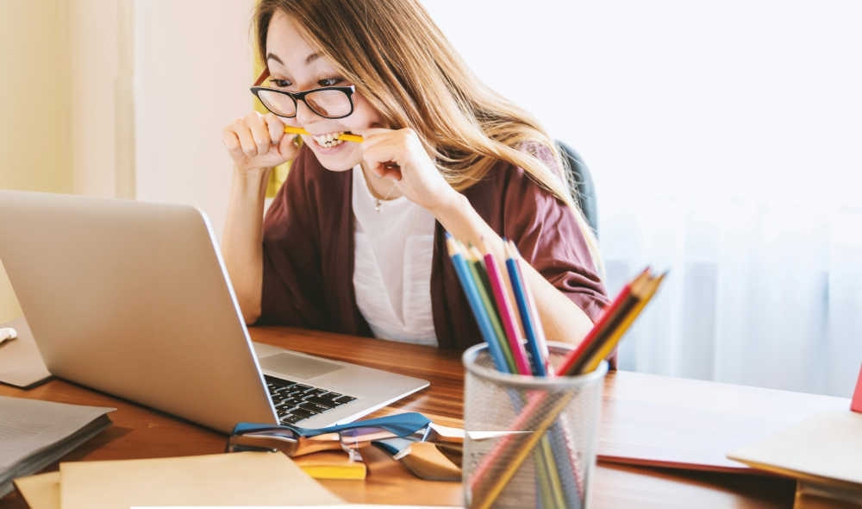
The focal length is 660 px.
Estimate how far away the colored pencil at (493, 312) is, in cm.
38.1
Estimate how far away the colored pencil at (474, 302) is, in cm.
37.6
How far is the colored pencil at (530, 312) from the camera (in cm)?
39.8
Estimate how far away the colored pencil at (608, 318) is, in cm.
34.3
